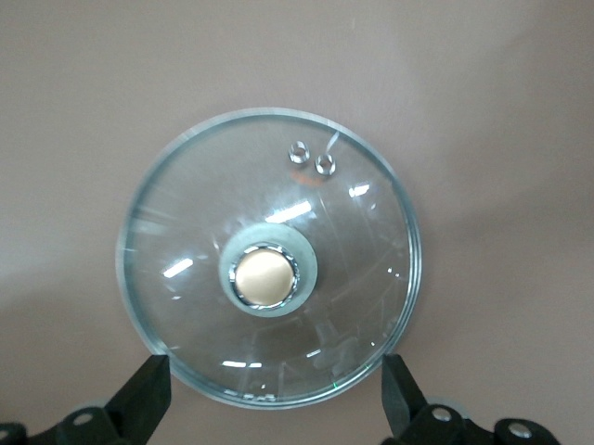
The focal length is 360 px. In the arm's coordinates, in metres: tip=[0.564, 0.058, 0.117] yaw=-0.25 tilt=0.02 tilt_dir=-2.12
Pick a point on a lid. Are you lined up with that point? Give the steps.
Lid: at (269, 249)
Where the gripper would land: (285, 304)
Offset right in the picture ≈ -0.010 m
Offset up in the picture ≈ 0.039 m
Picture right, in the arm's axes = (cos(yaw), sin(yaw)) = (cos(-0.25), sin(-0.25)) = (0.969, -0.247)
Picture up, in the arm's axes = (-sin(yaw), cos(yaw)) = (0.247, 0.969)
Move = offset right * picture right + offset up * picture up = -0.010 * (0.969, -0.247) + 0.039 * (0.247, 0.969) = (0.000, 0.040) m
Target = tip + move = (0.564, 0.058) + (0.000, 0.040) = (0.564, 0.098) m
Length of the move = sqrt(0.000^2 + 0.040^2) = 0.040 m
Lined up (within 0.02 m)? 0.040 >= 0.02, so no
